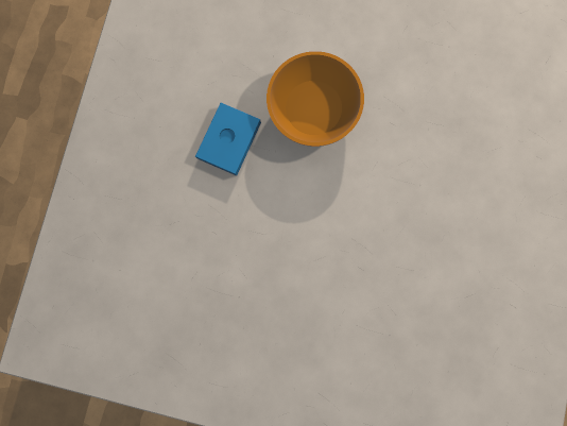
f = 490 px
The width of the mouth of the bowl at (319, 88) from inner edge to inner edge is 10.8 centimeters.
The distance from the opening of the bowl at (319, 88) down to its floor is 4.0 centimeters.
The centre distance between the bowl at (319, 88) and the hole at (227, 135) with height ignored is 11.5 centimeters.
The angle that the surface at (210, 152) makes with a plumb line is 90°.
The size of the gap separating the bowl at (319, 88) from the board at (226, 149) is 1.8 centimeters.
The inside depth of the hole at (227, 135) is 0.5 centimeters.
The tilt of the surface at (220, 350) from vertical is 90°.
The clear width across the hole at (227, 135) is 1.9 centimeters.
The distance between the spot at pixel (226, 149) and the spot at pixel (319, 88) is 14.1 centimeters.
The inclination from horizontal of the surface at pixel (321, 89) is 0°.
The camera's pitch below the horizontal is 86°.
